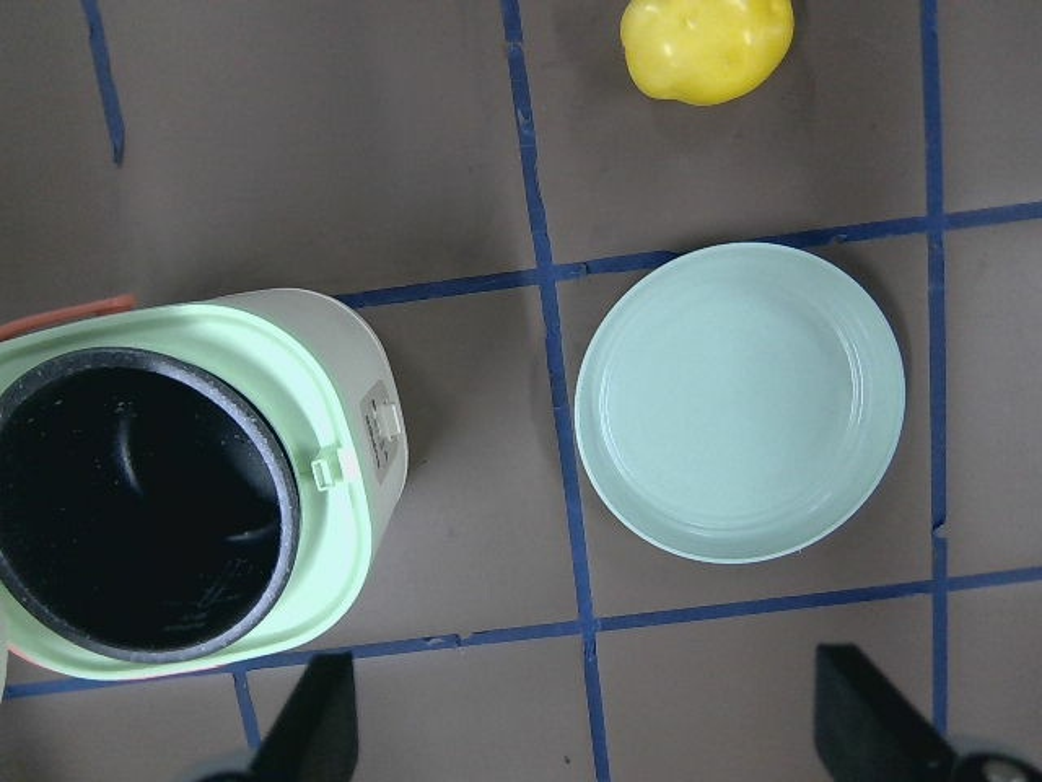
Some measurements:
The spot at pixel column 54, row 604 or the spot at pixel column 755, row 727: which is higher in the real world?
The spot at pixel column 54, row 604.
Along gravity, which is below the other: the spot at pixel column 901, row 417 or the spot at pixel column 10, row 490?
The spot at pixel column 901, row 417.
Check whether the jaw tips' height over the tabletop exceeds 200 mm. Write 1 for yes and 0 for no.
1.
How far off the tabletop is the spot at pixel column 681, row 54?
Roughly 46 mm.
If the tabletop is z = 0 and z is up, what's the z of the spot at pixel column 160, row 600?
Roughly 131 mm.
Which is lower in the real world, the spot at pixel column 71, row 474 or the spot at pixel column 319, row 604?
The spot at pixel column 71, row 474.
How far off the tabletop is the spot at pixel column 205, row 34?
Roughly 0 mm.
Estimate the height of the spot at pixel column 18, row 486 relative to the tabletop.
Roughly 158 mm.
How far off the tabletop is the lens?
Roughly 476 mm.
